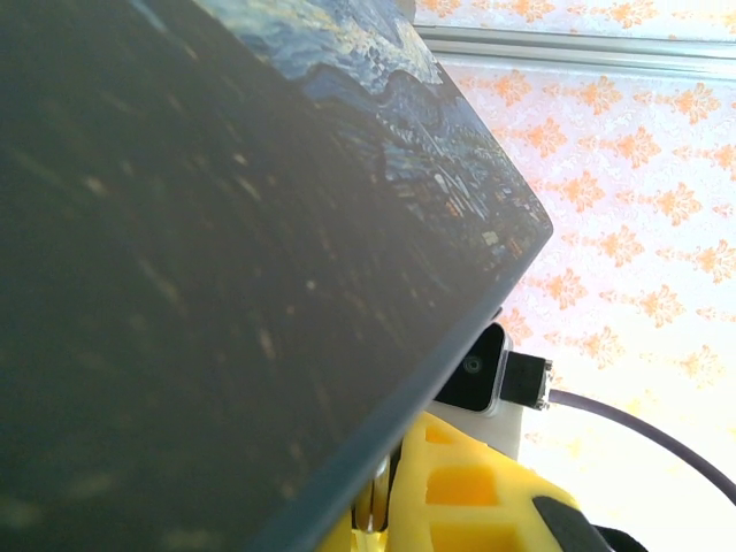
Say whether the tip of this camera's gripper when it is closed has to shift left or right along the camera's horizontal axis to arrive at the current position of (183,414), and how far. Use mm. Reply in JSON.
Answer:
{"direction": "left", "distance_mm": 18}

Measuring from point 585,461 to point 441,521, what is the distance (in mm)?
657

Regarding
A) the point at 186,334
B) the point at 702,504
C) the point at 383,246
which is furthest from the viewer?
the point at 702,504

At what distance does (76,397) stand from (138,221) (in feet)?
0.056

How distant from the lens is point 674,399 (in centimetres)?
59.0

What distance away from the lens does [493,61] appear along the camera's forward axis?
26.63 inches

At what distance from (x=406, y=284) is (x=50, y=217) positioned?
46 millimetres

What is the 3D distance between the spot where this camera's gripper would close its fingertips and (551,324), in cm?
60.4

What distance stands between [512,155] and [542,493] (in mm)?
670

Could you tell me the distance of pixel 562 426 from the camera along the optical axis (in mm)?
612

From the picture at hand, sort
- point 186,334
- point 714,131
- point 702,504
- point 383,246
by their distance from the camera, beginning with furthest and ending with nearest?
point 714,131 → point 702,504 → point 383,246 → point 186,334

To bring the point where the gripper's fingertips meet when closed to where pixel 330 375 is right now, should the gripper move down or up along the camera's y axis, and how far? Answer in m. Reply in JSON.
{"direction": "up", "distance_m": 0.023}

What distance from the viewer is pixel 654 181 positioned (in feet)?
2.046

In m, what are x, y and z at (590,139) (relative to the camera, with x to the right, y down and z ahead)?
(0.328, -0.198, 0.646)

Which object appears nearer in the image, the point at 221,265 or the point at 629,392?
the point at 221,265

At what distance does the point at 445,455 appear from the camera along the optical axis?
7.5cm

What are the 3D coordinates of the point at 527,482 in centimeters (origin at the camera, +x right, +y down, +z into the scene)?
(2.4, 3.0, 6.6)

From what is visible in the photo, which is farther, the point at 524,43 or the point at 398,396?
the point at 524,43

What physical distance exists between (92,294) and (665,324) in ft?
2.335

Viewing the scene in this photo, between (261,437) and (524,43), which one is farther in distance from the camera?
(524,43)

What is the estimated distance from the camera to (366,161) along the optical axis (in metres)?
0.075

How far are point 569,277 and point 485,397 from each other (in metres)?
0.501

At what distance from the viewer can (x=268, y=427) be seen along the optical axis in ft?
0.158

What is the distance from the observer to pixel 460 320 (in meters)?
0.077

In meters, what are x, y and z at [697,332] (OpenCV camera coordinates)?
(0.444, 0.074, 0.593)

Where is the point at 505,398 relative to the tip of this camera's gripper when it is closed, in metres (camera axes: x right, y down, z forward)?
(0.063, 0.020, 0.109)

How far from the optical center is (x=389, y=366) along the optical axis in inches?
2.42
